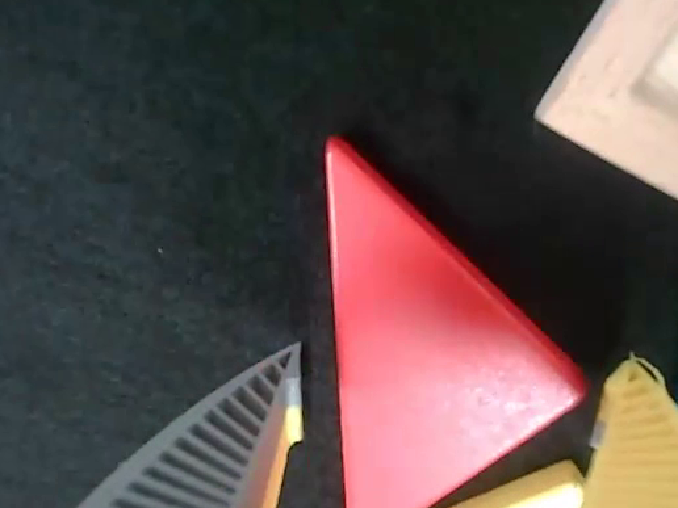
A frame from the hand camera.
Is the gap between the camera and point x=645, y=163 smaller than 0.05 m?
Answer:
No.
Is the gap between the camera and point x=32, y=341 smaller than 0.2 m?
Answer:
Yes.
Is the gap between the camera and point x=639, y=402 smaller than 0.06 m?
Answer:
No.
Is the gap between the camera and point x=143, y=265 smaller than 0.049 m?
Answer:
No.
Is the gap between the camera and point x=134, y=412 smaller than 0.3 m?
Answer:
Yes.
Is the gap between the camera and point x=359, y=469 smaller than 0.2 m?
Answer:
Yes.
